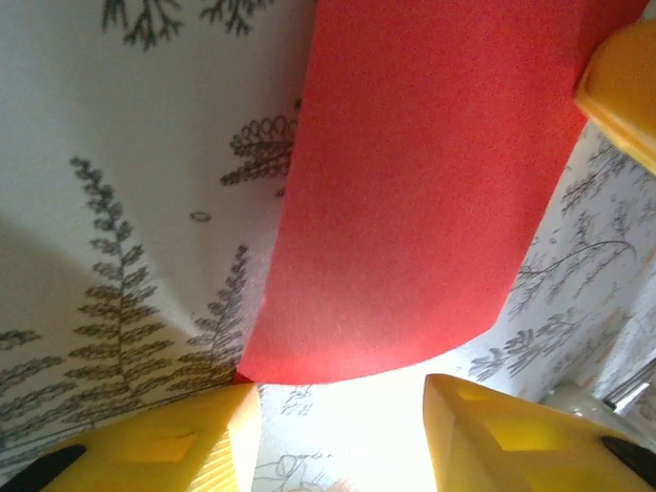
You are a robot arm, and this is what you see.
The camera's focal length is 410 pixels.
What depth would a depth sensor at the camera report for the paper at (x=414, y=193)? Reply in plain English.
The z-distance from the camera to the paper at (x=414, y=193) is 8.7 cm.

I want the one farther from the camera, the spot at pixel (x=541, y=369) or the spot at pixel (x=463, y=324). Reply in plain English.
From the camera's viewpoint, the farther of the spot at pixel (x=541, y=369) and the spot at pixel (x=463, y=324) is the spot at pixel (x=541, y=369).

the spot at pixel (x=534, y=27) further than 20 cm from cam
No

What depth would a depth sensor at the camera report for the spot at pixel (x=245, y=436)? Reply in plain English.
The spot at pixel (x=245, y=436) lies at roughly 8.2 cm from the camera.

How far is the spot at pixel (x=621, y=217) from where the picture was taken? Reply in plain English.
Looking through the camera, the spot at pixel (x=621, y=217) is about 17.5 cm away.

